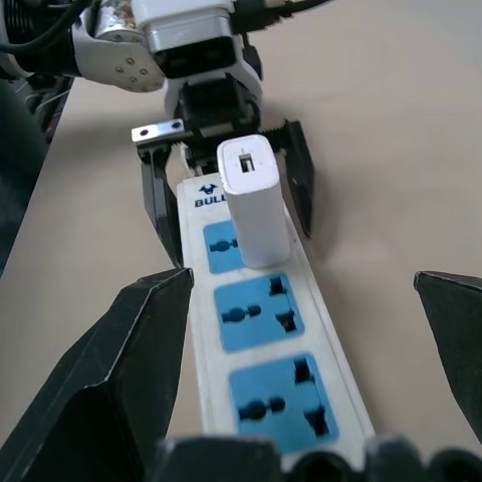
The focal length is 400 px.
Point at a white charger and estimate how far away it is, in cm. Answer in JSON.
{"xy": [247, 161], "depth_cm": 16.7}
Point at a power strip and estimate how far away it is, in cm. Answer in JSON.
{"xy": [275, 381], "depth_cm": 15.1}
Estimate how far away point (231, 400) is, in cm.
14.7
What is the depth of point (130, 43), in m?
0.27
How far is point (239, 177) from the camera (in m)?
0.16
